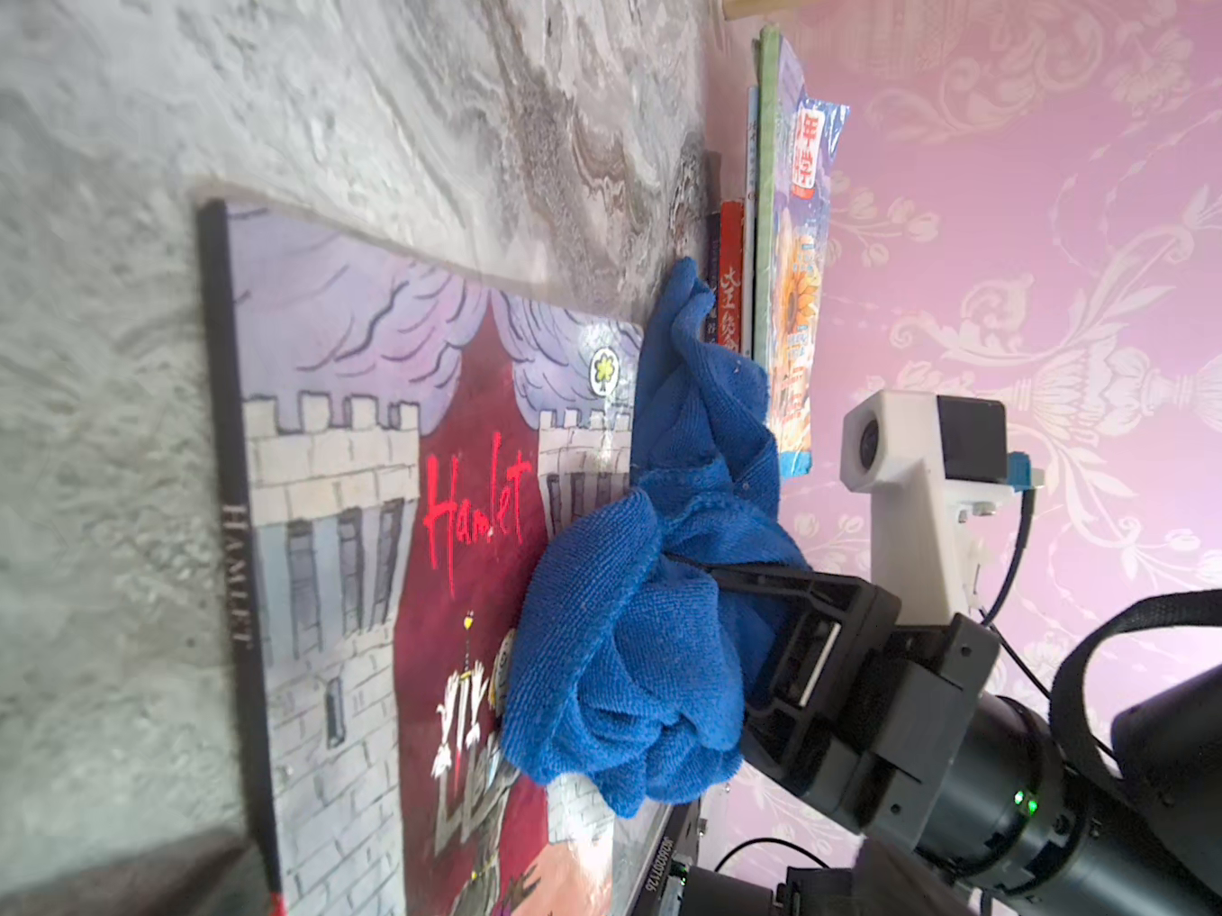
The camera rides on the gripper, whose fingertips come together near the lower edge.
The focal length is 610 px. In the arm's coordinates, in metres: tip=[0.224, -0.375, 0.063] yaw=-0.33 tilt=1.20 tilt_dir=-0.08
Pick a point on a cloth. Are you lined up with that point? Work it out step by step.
Cloth: pixel (638, 658)
Going straight down, the gripper lands at: (334, 802)
Error right in the image ≈ 0.077 m
Error up in the image ≈ 0.001 m
Image right, in the arm's axes = (cos(yaw), sin(yaw)) = (cos(-0.33), sin(-0.33)) = (0.946, -0.324)
Image up, in the arm's axes = (-sin(yaw), cos(yaw)) = (0.324, 0.946)
Move = error right × image right + error up × image up = 0.077 × (0.946, -0.324) + 0.001 × (0.324, 0.946) = (0.073, -0.024) m
Goal = tip + move = (0.224, -0.375) + (0.073, -0.024) = (0.297, -0.399) m
Distance to move = √(0.073² + (-0.024)²) = 0.077 m
Lined up (within 0.02 m)? 0.077 ≥ 0.02, so no
